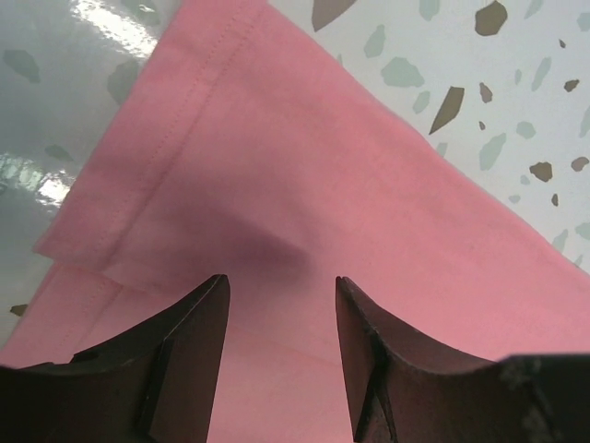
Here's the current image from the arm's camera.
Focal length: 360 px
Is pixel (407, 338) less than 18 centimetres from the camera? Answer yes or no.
Yes

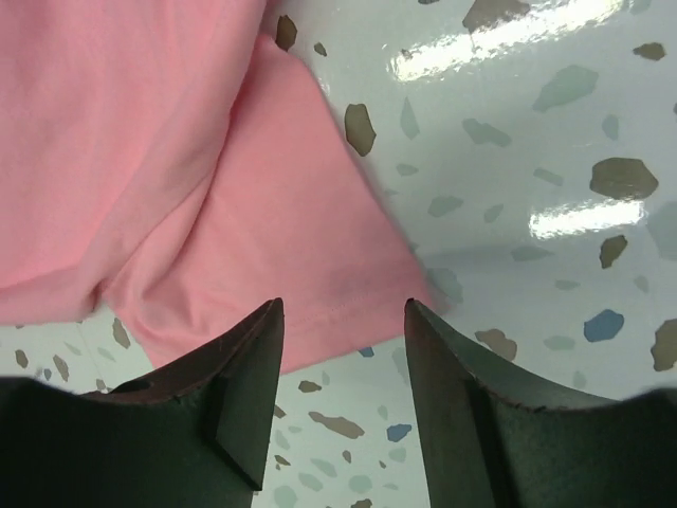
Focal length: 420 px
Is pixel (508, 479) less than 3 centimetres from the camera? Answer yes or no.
No

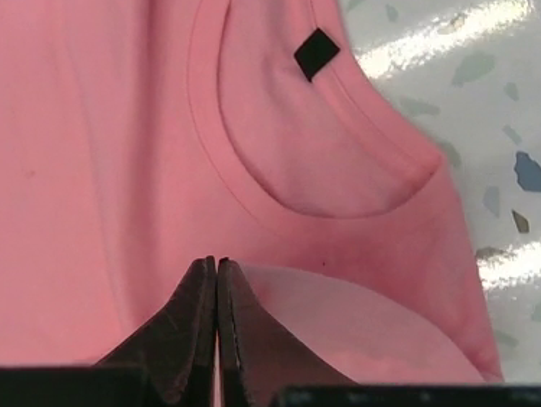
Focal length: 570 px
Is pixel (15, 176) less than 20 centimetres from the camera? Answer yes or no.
No

